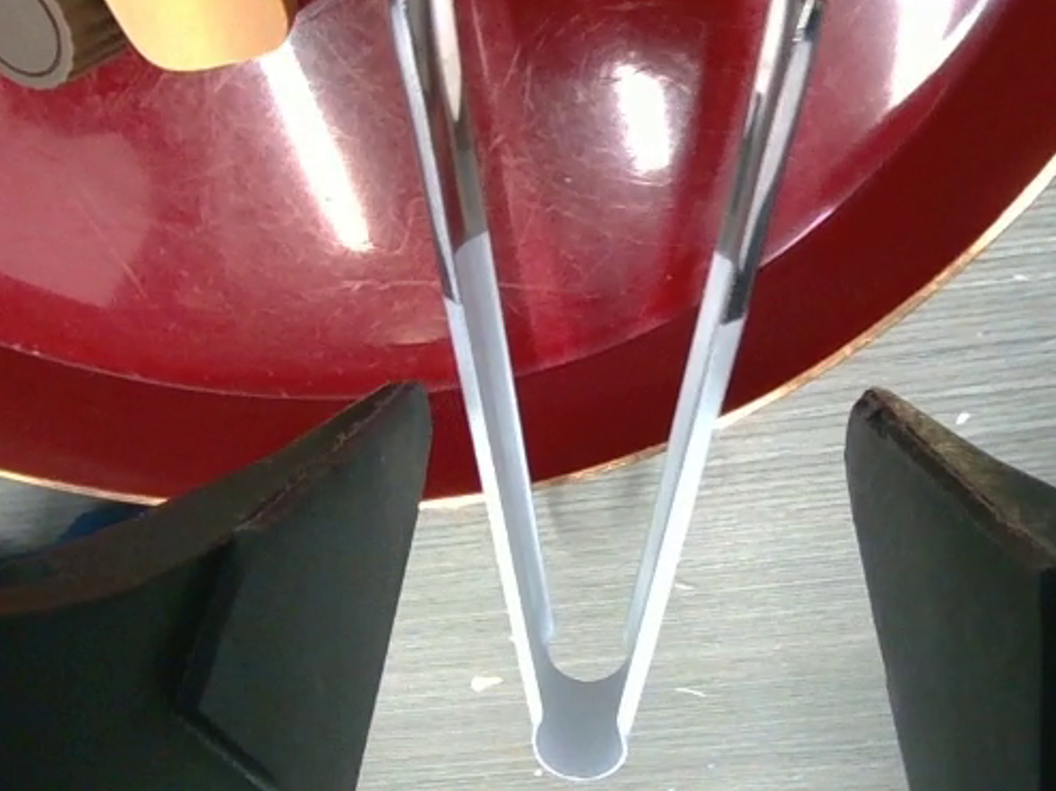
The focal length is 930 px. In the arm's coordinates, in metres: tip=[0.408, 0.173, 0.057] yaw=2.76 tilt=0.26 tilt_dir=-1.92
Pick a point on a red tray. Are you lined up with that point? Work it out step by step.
Red tray: at (95, 275)
Where the gripper would land: (634, 264)
Offset right in the picture: about -0.108 m
Offset up in the picture: about -0.002 m
Picture right, in the arm's axes = (cos(yaw), sin(yaw)) = (cos(2.76), sin(2.76)) = (-0.928, 0.372)
Picture up, in the arm's axes = (-sin(yaw), cos(yaw)) = (-0.372, -0.928)
Move = offset right * picture right + offset up * picture up = -0.108 * (-0.928, 0.372) + (-0.002) * (-0.372, -0.928) = (0.101, -0.038) m
Target = tip + move = (0.408, 0.173) + (0.101, -0.038) = (0.509, 0.135) m
Length of the move = sqrt(0.101^2 + (-0.038)^2) = 0.108 m
Lined up (within 0.02 m)? 0.108 >= 0.02, so no
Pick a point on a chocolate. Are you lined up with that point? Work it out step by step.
Chocolate: at (37, 22)
Where the gripper would land: (634, 264)
Offset right in the picture: about -0.086 m
Offset up in the picture: about 0.056 m
Picture right, in the arm's axes = (cos(yaw), sin(yaw)) = (cos(2.76), sin(2.76)) = (-0.928, 0.372)
Picture up, in the arm's axes = (-sin(yaw), cos(yaw)) = (-0.372, -0.928)
Move = offset right * picture right + offset up * picture up = -0.086 * (-0.928, 0.372) + 0.056 * (-0.372, -0.928) = (0.059, -0.084) m
Target = tip + move = (0.408, 0.173) + (0.059, -0.084) = (0.467, 0.089) m
Length of the move = sqrt(0.059^2 + (-0.084)^2) = 0.103 m
Lined up (within 0.02 m)? 0.103 >= 0.02, so no
